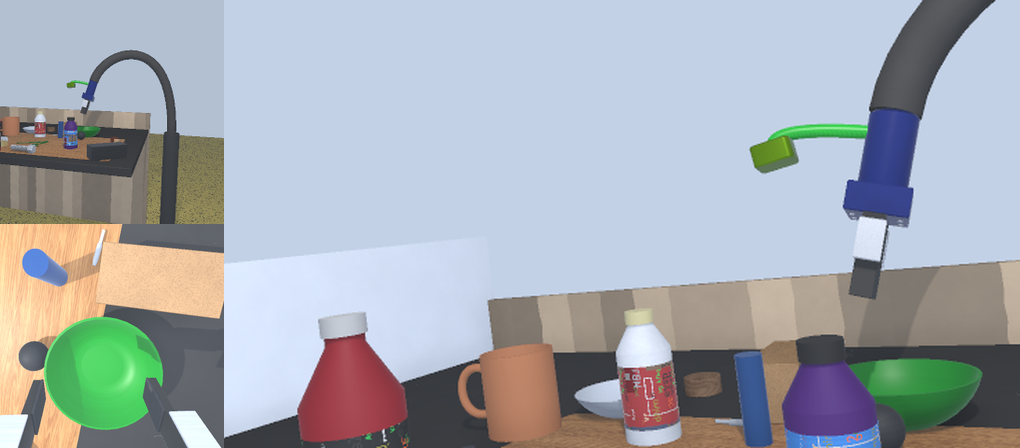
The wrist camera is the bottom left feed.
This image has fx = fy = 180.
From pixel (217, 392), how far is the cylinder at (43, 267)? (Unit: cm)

I'd say 28.5 centimeters.

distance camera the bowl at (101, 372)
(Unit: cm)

About 26.9 centimeters from the camera.

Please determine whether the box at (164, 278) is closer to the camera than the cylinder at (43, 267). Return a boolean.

False

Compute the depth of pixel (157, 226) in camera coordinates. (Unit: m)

Around 0.243 meters.

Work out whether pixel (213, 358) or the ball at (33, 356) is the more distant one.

It would be pixel (213, 358).

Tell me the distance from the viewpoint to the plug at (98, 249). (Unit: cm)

Estimated at 23.8 centimeters.

